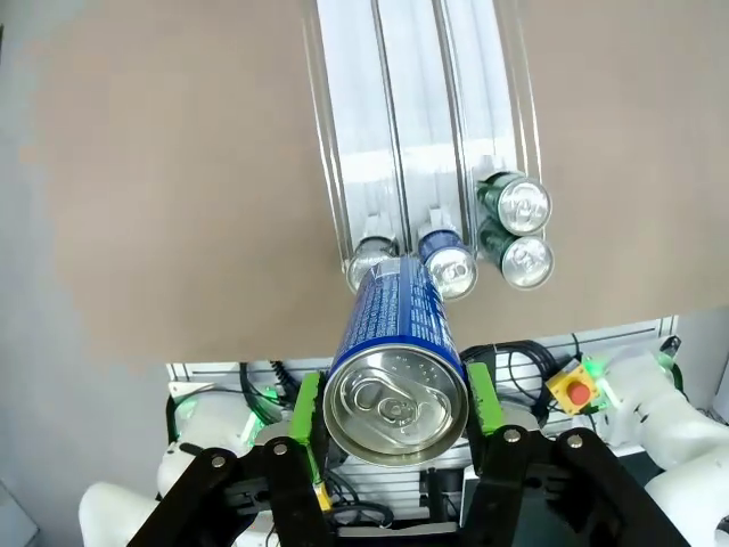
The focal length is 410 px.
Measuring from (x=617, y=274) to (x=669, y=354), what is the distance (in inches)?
13.61

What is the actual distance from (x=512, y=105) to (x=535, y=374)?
0.49 m

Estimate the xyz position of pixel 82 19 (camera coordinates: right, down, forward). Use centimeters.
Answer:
(-44.2, -40.7, 44.6)

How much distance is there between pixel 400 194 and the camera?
0.49 metres

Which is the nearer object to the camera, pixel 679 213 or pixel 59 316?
pixel 679 213

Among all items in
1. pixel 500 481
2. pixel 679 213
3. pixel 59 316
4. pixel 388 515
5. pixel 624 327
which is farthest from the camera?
pixel 59 316

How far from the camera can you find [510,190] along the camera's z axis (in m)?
0.35

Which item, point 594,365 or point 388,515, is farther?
point 388,515

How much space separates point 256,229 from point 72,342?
1929mm

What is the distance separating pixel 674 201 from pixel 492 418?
557 millimetres

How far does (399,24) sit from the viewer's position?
42.7cm

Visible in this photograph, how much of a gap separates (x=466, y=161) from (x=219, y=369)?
0.59m

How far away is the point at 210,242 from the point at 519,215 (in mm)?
396

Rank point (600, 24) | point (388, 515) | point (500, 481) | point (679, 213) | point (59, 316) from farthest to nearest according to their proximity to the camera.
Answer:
point (59, 316), point (388, 515), point (679, 213), point (600, 24), point (500, 481)

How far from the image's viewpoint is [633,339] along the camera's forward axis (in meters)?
0.68

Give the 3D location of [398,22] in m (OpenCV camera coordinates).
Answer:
(0.041, -0.306, 0.426)

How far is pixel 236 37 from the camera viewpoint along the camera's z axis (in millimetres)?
450

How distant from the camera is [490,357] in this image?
27.56 inches

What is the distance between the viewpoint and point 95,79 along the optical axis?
1.564ft

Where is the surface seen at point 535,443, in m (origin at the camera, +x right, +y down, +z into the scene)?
(0.047, 0.045, 0.101)

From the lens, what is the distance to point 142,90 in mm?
479

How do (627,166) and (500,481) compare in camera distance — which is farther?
(627,166)

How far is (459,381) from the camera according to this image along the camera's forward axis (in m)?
0.12
